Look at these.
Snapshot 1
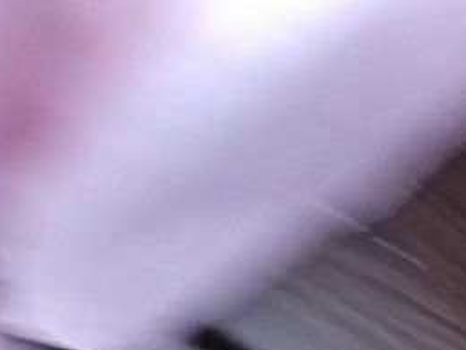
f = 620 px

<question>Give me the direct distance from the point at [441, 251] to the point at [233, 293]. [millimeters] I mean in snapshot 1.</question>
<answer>71</answer>
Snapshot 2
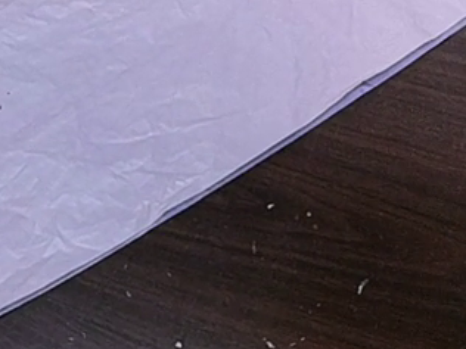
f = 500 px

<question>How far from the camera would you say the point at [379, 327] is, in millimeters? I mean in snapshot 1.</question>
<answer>187</answer>
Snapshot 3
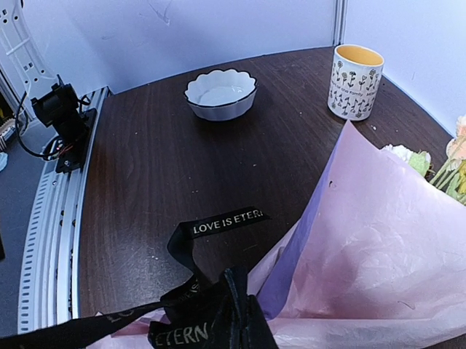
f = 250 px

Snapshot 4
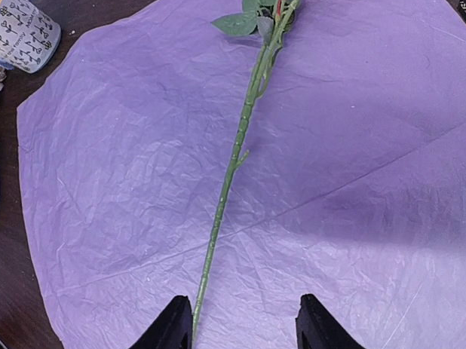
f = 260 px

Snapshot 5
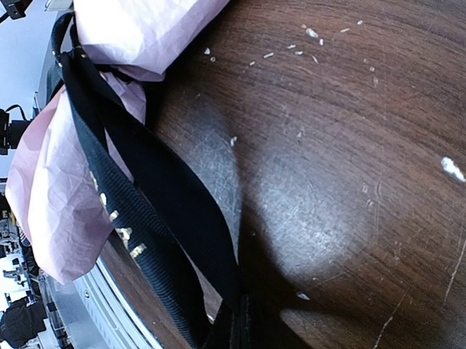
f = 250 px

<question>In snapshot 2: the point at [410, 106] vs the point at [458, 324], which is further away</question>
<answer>point at [410, 106]</answer>
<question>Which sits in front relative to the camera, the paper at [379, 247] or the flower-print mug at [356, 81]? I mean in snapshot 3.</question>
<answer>paper</answer>
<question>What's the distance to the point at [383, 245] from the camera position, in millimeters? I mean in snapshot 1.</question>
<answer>190</answer>
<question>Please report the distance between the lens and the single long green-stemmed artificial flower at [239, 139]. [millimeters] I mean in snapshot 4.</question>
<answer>188</answer>
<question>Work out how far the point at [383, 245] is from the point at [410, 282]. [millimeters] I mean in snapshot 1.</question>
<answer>15</answer>
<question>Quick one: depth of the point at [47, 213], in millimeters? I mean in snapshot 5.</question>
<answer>101</answer>
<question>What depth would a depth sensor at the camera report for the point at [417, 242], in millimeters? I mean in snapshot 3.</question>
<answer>172</answer>
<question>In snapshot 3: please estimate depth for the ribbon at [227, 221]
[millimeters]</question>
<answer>312</answer>
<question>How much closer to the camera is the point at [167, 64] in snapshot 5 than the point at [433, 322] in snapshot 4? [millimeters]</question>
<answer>39</answer>
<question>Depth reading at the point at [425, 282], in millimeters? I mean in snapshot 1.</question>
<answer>183</answer>
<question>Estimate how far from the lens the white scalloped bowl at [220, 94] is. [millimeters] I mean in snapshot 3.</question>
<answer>480</answer>
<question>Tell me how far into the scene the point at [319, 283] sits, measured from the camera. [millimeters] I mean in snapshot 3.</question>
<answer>204</answer>
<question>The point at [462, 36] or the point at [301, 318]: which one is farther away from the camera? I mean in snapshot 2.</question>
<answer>point at [462, 36]</answer>
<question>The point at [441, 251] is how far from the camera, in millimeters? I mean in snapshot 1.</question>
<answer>183</answer>
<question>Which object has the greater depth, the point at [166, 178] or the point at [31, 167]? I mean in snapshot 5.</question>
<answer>point at [31, 167]</answer>
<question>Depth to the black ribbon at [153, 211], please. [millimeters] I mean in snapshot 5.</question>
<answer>73</answer>
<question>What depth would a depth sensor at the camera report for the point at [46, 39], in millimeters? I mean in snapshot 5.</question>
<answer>446</answer>
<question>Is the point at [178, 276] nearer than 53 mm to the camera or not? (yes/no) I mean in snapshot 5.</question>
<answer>no</answer>
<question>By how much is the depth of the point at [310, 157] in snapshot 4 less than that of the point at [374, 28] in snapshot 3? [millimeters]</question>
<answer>340</answer>
